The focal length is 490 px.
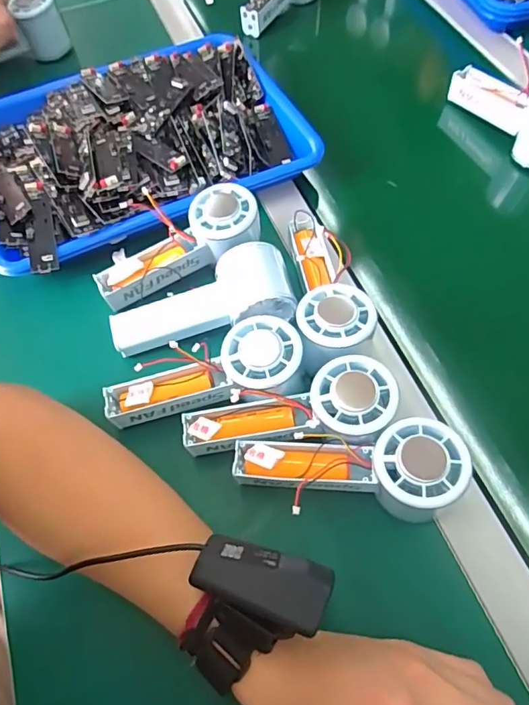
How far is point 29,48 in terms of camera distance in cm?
63.6

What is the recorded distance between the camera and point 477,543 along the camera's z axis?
0.329 m

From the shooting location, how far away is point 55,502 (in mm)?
279

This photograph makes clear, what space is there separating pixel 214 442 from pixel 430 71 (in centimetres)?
92.5

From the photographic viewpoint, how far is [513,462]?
1.176m

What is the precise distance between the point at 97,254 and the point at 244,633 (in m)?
0.359

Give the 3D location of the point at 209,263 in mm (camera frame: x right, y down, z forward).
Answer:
(-50, -79, 439)

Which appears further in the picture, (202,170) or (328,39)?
(328,39)

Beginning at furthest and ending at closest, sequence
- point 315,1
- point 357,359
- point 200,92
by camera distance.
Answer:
1. point 315,1
2. point 200,92
3. point 357,359

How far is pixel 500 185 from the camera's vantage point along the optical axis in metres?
0.567

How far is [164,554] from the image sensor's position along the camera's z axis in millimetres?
261

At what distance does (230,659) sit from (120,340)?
0.247 meters

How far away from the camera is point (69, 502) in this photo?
0.913 feet

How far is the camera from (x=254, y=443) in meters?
0.339

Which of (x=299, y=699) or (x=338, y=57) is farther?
(x=338, y=57)

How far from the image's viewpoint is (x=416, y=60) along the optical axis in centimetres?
94.4

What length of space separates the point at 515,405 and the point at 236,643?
3.702 feet

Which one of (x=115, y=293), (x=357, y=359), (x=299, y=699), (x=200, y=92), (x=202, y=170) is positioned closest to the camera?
(x=299, y=699)

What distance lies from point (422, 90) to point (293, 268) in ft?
2.462

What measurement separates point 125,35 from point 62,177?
42.1 centimetres

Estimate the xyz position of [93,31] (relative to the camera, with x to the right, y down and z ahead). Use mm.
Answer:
(-249, -464, 721)

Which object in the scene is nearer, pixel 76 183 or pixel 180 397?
pixel 180 397

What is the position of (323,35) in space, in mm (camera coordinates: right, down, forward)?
(108, -588, 936)
